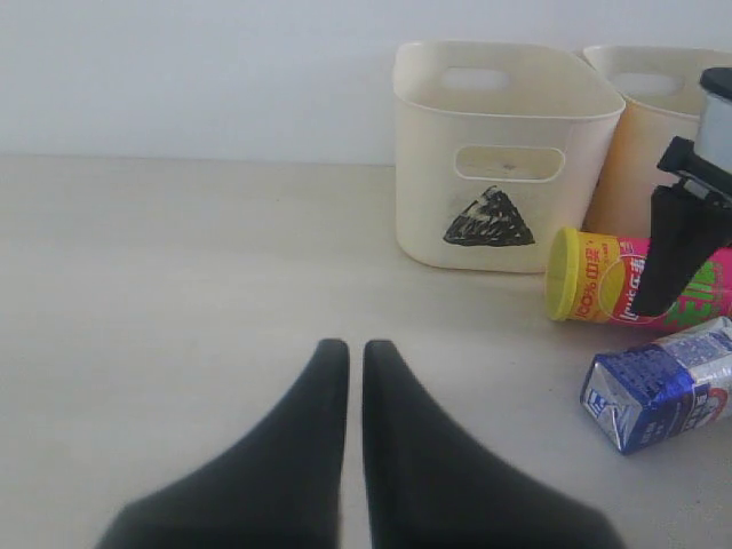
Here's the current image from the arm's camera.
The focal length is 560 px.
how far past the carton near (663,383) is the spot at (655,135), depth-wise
The gap is 4.9 in.
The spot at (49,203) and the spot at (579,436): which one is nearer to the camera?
Looks like the spot at (579,436).
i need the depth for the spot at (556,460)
That's 13.1 in.
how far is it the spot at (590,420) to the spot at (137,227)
About 16.8 in apart.
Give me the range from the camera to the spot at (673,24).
Estimated at 23.9 in.
